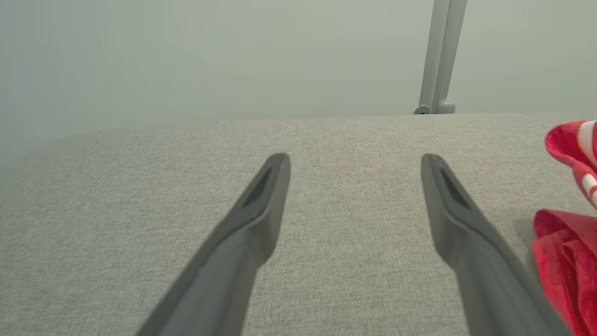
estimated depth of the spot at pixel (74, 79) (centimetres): 66.5
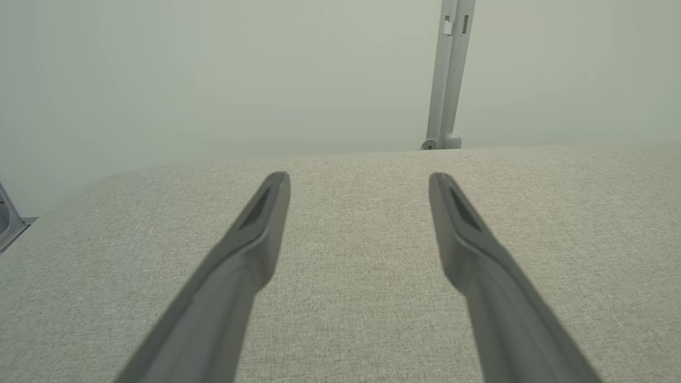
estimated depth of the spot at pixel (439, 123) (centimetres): 77.0
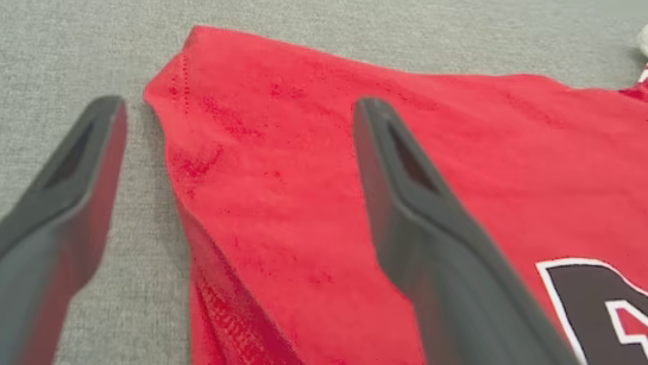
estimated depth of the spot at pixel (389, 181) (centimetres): 9.2
